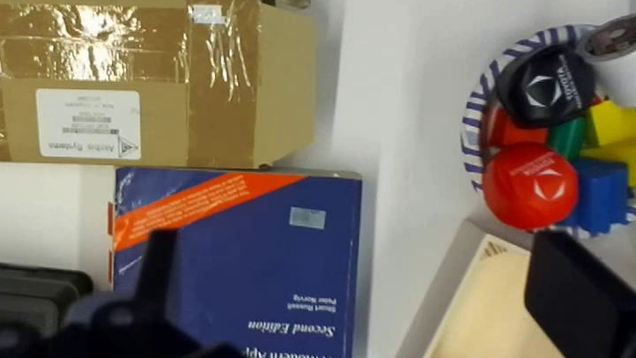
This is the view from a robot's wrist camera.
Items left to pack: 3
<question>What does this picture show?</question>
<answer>A view from above, between dark gripper fingers, of a taped cardboard box, a blue book and a striped bowl of colorful objects on a white surface.</answer>
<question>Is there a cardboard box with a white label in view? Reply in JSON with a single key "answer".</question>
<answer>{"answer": "yes"}</answer>
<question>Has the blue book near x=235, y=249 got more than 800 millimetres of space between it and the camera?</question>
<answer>no</answer>
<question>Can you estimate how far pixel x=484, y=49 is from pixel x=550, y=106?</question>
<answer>It comes to 86 millimetres.</answer>
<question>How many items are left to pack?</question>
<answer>3 items</answer>
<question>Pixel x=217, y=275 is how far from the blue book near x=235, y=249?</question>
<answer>Approximately 25 millimetres.</answer>
